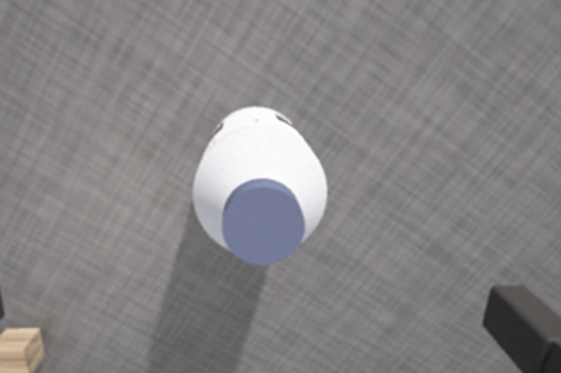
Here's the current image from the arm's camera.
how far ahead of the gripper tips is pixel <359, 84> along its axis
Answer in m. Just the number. 0.186
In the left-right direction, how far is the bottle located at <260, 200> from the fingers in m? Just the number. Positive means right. 0.005
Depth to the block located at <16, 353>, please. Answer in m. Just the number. 0.291
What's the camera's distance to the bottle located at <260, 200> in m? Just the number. 0.151
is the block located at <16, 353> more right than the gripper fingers No
